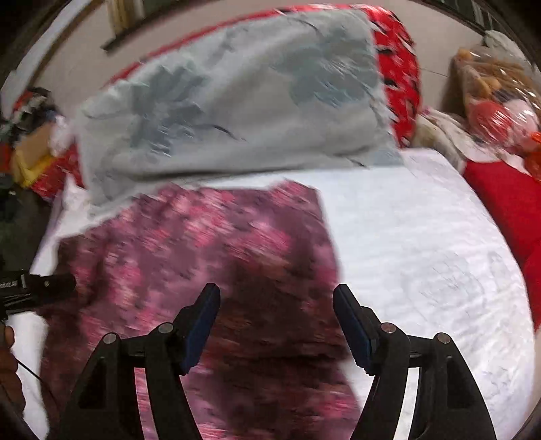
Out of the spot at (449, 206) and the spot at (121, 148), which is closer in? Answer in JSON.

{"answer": "spot at (449, 206)"}

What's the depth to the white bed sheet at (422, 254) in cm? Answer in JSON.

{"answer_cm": 16.3}

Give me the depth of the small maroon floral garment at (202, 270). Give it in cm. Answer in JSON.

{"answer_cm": 19.0}

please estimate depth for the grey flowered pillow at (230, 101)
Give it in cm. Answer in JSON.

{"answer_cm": 23.5}

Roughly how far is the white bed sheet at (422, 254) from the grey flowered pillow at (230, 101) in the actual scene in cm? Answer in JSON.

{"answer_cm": 28.9}

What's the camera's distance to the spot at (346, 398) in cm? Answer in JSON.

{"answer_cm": 9.7}

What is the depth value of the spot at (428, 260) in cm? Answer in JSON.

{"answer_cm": 15.7}

